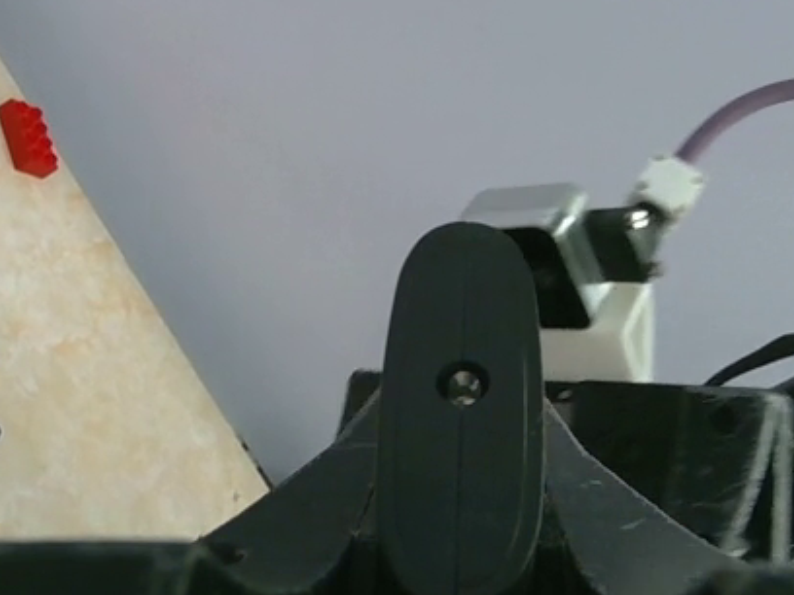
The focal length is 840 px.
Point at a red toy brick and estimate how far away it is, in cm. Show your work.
Pixel: (28, 139)
Endpoints: (15, 100), (41, 177)
Span in pixels = √((41 - 15)² + (177 - 100)²) = 81 px
True span ≈ 7.1 cm
Depth = focal length × true span / span in pixels = 840 × 7.1 / 81 = 73.6 cm
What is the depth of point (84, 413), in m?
0.649
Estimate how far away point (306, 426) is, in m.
0.897
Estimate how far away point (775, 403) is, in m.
0.210
